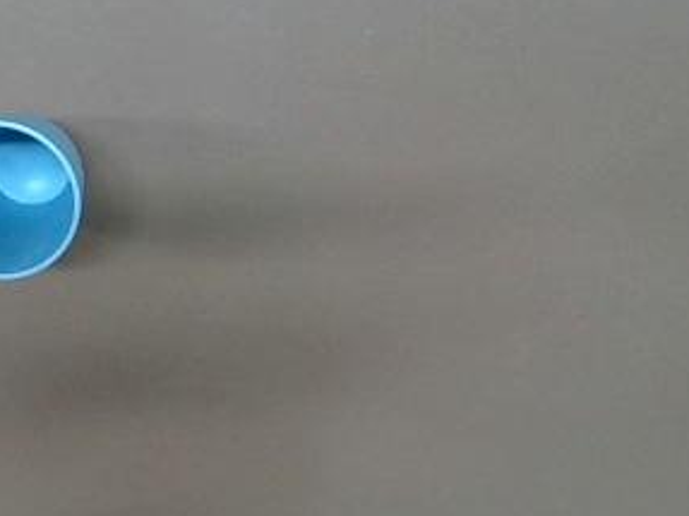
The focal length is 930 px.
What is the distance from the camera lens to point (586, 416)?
64.2 centimetres

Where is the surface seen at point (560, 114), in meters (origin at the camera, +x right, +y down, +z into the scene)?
(0.124, -0.085, 0.573)

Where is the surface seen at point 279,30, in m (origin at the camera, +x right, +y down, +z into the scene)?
(-0.038, -0.129, 0.528)

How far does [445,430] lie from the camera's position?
62.8 centimetres

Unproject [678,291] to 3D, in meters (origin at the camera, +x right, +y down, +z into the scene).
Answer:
(0.206, 0.021, 0.624)

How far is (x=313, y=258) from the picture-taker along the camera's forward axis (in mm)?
574

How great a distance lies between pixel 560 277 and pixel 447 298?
7.1cm

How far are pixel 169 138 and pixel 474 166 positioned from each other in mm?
182

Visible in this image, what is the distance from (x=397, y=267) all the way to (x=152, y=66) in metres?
0.19

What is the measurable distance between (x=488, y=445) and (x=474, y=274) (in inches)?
4.78

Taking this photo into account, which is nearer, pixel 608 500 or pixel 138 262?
pixel 138 262

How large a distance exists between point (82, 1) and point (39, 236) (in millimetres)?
134

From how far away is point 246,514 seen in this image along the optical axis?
623 millimetres

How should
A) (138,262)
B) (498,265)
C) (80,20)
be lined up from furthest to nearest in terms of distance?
(498,265) → (138,262) → (80,20)

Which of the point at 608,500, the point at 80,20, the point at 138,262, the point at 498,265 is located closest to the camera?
the point at 80,20

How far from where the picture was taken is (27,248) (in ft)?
1.58

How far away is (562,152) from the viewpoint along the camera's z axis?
581 millimetres

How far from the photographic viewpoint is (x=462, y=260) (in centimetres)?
59.2

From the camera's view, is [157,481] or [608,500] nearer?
[157,481]

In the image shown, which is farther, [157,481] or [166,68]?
[157,481]

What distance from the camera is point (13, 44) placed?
19.83 inches

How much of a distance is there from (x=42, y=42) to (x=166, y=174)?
104 mm

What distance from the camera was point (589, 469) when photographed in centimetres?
65.6
